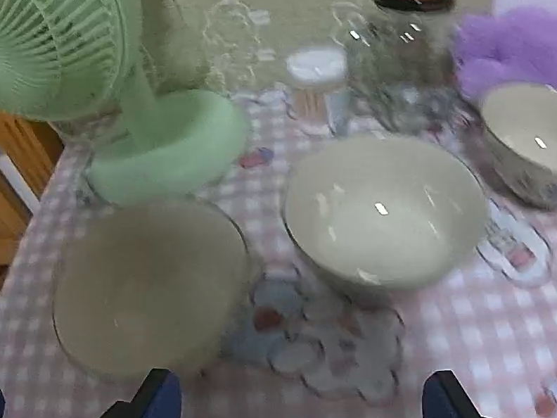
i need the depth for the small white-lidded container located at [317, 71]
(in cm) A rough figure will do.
36

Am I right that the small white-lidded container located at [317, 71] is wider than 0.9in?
Yes

